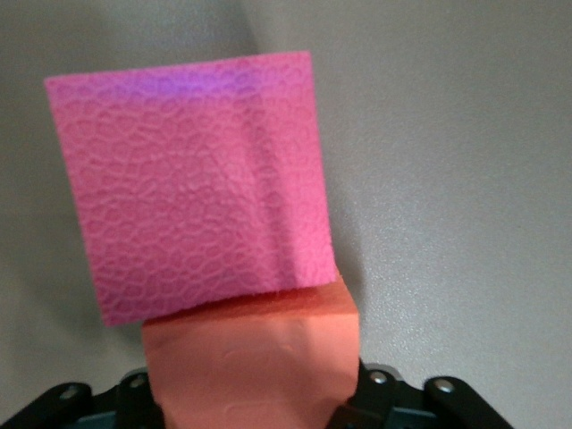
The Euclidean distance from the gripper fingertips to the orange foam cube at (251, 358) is 0.069 meters.
